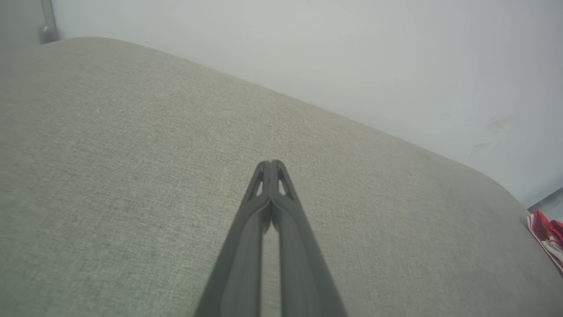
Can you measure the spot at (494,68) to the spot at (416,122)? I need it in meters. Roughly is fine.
0.24 m
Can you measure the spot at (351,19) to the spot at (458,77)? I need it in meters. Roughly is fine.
0.36 m
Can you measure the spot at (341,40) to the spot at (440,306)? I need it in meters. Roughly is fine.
0.58 m
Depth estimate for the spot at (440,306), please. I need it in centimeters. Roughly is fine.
21 cm
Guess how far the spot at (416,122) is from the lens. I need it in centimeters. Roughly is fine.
69 cm
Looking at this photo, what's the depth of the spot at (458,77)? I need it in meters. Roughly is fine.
0.60 m
